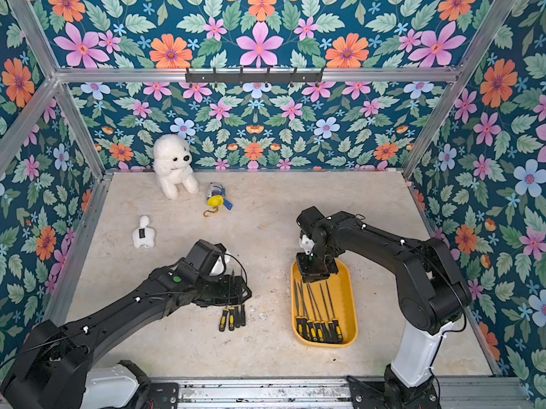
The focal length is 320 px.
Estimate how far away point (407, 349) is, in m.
0.602
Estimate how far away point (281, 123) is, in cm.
111.1
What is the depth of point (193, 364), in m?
0.809
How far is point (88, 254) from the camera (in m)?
1.008
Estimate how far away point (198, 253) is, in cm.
66.1
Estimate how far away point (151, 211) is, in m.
1.117
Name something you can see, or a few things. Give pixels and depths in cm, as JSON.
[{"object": "white plush seal toy", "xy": [172, 157], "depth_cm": 102.8}, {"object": "yellow blue small toy", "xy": [215, 195], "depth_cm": 109.6}]
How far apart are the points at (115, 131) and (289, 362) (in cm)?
91.8
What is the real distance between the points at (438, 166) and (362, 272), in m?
0.465
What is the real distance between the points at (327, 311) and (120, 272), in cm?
61.4
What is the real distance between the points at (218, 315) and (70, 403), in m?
0.489
